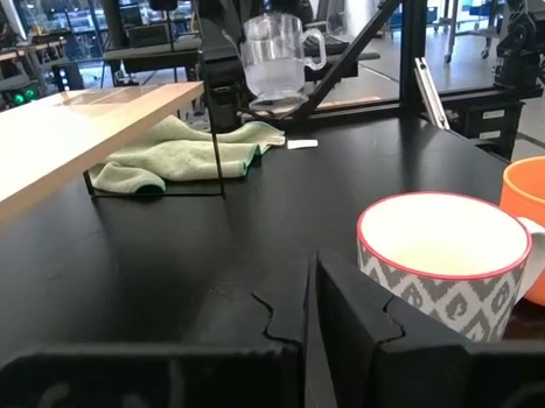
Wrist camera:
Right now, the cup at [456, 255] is 99mm from the gripper tips.
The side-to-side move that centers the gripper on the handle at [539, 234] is 135mm to the right.
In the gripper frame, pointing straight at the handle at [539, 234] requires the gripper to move down.
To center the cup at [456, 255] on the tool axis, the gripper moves 73mm to the right and 28mm down.
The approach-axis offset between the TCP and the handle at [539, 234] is 93mm.
